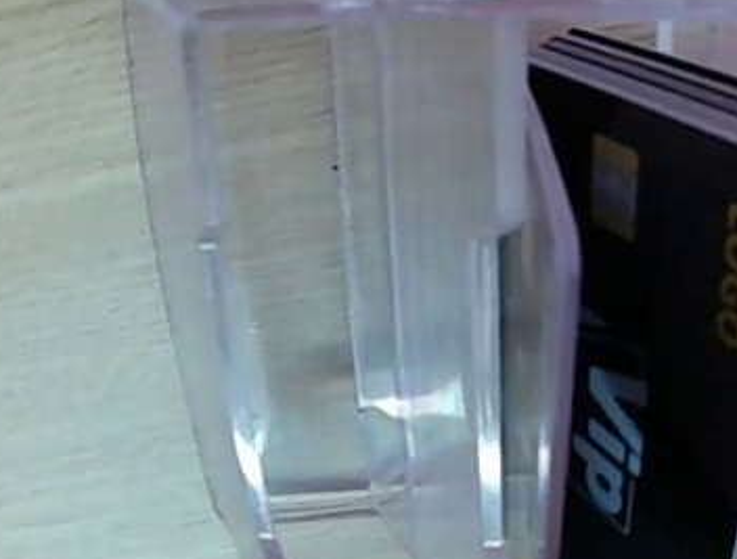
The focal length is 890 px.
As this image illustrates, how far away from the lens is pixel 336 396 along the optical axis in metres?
0.16

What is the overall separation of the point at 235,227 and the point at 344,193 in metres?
0.02

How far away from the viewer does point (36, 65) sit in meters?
0.13

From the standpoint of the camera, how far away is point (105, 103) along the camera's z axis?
0.14 meters

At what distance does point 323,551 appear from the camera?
178mm

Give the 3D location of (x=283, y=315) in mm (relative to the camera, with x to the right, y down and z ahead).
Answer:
(-15, 6, 152)

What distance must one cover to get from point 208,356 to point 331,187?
0.04 metres

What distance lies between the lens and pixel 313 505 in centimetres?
17.2

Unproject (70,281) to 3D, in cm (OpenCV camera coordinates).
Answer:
(-5.3, 0.1, 14.8)

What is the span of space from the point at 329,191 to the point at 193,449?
58mm

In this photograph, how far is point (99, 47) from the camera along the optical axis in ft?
0.43

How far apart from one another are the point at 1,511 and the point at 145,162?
0.286ft

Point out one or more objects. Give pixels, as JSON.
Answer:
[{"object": "credit cards", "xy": [691, 350]}, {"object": "clear plastic stand", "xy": [273, 243]}]

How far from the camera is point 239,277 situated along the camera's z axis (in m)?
0.15

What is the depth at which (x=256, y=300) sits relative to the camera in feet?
0.49
